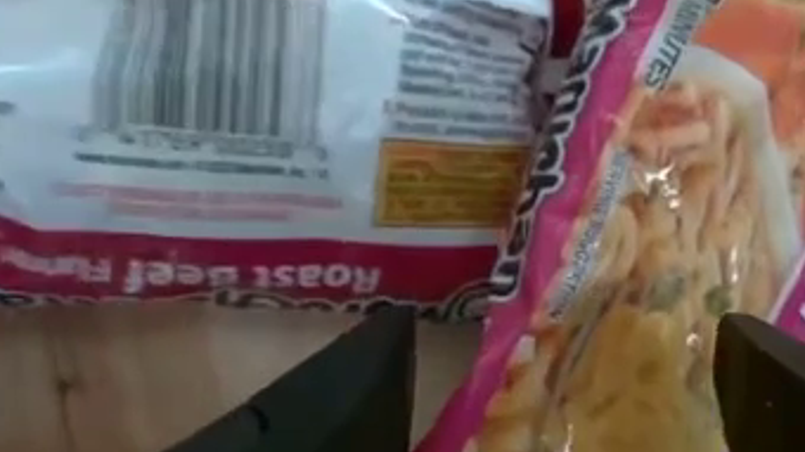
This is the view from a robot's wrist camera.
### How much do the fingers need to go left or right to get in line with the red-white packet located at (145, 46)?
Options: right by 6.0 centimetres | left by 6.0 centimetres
left by 6.0 centimetres

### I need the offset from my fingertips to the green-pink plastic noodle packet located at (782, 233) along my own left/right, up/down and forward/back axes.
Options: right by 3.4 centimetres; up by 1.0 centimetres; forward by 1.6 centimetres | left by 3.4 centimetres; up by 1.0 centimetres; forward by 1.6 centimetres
right by 3.4 centimetres; up by 1.0 centimetres; forward by 1.6 centimetres

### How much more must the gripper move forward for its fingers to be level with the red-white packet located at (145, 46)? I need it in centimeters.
1.4 centimetres

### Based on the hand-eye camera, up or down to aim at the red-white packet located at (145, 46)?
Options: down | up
up

